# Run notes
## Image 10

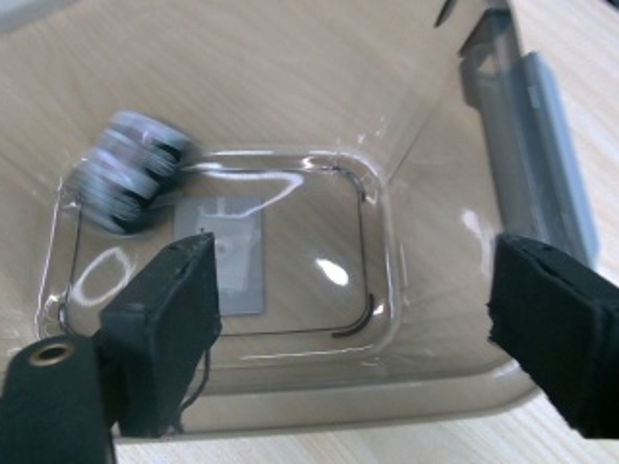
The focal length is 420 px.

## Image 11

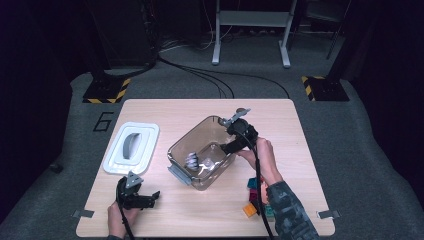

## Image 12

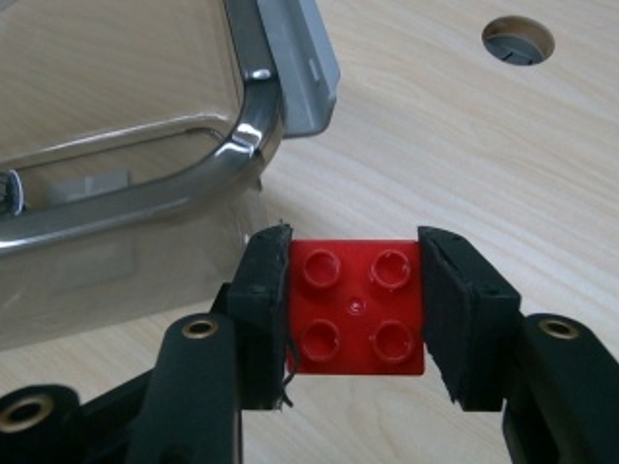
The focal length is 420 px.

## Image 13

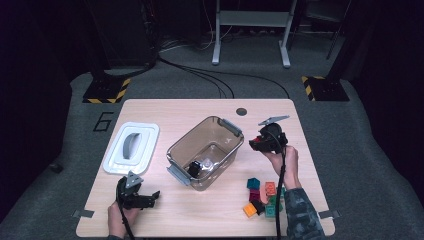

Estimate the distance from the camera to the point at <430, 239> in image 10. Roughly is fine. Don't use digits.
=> two hundred fifty-six millimetres
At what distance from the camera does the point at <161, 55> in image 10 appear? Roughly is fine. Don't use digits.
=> two hundred eighty-nine millimetres
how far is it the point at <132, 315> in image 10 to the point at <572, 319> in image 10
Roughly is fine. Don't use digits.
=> seventy-three millimetres
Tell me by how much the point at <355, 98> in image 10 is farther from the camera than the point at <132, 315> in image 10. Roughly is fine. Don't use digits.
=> two hundred twenty-one millimetres
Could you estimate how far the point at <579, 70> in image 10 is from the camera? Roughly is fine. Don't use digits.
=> three hundred five millimetres
